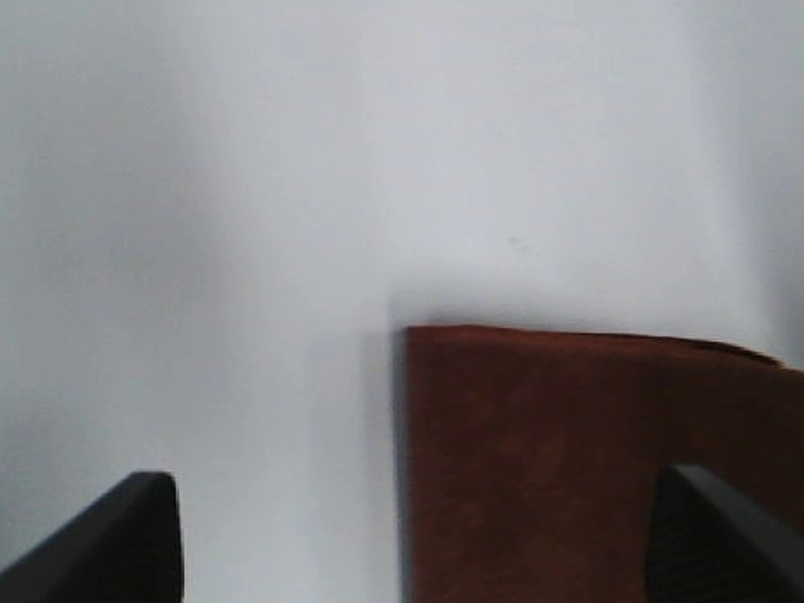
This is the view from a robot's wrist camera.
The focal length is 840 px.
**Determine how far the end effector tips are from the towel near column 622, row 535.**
19.3 centimeters, roughly.

